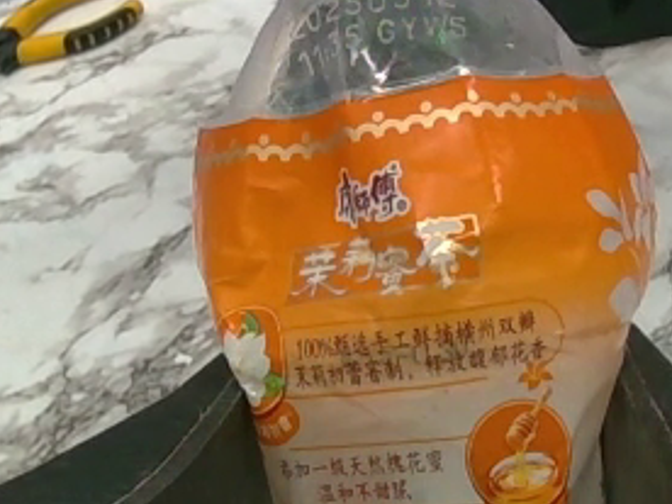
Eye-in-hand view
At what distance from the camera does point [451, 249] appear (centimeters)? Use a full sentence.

The estimated depth of point [451, 249] from the camera is 10.2 centimeters.

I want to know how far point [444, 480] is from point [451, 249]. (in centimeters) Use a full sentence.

Taking depth into account, point [444, 480] and point [451, 249] are 2.6 centimeters apart.

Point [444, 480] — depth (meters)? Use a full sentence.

The estimated depth of point [444, 480] from the camera is 0.107 meters.

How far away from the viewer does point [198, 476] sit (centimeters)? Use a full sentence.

Looking through the camera, point [198, 476] is about 9.9 centimeters away.

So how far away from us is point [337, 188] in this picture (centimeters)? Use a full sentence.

The range from the camera to point [337, 188] is 10.9 centimeters.

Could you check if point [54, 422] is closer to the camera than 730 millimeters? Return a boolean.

true

